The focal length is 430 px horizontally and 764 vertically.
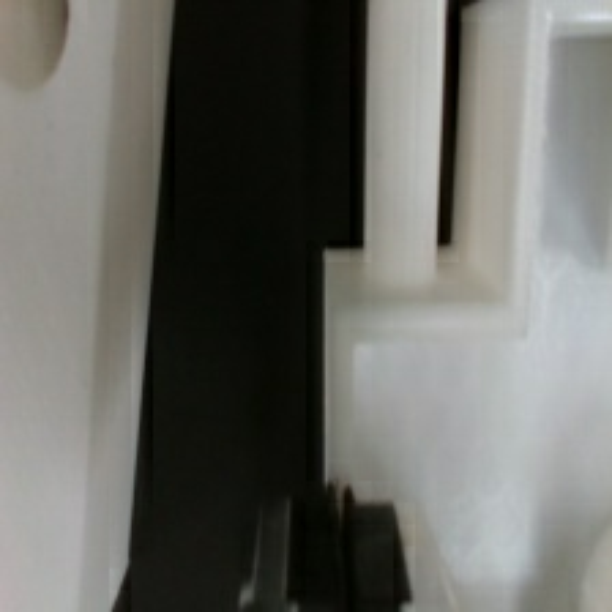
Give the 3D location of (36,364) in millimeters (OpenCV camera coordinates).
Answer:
(-48, 6, 76)

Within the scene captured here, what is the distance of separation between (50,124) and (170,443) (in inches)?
2.48

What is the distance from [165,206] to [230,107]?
0.89 inches

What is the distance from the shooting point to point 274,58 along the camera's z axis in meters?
0.103

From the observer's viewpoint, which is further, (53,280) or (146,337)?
(146,337)

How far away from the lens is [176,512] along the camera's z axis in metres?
0.121

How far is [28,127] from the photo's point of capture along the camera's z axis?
70 mm

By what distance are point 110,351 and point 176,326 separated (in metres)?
0.032

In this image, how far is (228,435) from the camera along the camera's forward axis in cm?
12.0

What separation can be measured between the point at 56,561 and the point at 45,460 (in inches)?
0.48

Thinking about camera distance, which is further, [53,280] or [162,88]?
[162,88]

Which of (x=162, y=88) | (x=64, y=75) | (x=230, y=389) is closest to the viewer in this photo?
(x=64, y=75)

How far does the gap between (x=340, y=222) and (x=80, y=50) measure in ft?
0.207

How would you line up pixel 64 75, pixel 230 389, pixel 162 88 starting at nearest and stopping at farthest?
pixel 64 75
pixel 162 88
pixel 230 389

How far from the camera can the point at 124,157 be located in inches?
3.14

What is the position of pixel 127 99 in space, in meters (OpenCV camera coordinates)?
(-0.033, -0.020, 0.078)

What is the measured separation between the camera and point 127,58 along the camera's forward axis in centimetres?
7.6

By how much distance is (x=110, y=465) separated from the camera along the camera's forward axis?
92mm

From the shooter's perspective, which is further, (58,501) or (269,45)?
(269,45)

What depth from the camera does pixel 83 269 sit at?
0.074 m

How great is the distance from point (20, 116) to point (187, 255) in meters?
0.046

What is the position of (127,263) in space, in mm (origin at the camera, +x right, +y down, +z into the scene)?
(-37, -4, 88)

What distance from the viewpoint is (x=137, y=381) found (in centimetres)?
10.9
